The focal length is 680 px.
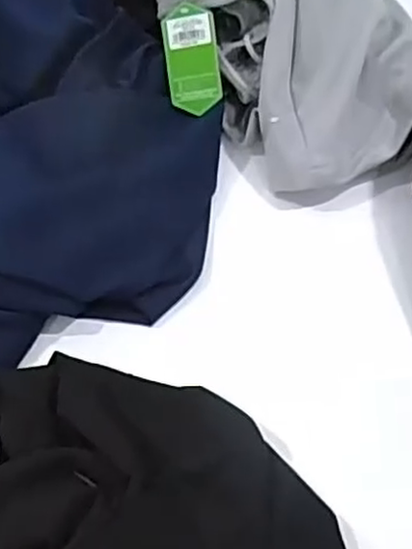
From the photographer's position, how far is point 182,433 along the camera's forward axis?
18.41 inches

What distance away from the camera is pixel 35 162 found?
553mm

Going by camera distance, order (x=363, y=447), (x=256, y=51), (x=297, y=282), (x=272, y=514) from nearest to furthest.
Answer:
1. (x=272, y=514)
2. (x=363, y=447)
3. (x=297, y=282)
4. (x=256, y=51)

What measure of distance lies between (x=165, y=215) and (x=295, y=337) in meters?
0.152

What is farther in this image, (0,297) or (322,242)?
(322,242)

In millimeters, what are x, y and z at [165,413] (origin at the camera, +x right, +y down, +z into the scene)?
(-29, 98, 479)

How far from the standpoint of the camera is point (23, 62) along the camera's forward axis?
24.26 inches

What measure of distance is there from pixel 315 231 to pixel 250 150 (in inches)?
4.10

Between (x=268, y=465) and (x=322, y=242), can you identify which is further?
(x=322, y=242)

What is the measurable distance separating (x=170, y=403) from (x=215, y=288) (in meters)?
0.127

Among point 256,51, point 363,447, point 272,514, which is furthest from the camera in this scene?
point 256,51

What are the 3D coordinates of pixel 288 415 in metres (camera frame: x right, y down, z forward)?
(0.062, 0.106, 0.506)

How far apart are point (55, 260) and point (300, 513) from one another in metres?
0.265

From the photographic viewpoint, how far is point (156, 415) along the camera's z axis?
1.562 ft

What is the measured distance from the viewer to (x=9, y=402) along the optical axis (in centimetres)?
46.8

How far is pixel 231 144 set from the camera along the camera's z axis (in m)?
0.653

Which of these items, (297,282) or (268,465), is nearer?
(268,465)

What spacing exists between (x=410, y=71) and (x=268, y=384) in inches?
13.13

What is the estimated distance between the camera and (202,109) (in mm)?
643

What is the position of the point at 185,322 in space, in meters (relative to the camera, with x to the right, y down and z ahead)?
(-0.016, 0.040, 0.558)

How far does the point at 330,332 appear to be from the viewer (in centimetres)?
55.1

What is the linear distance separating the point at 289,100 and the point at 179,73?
0.347 feet

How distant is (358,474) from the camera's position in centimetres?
48.0
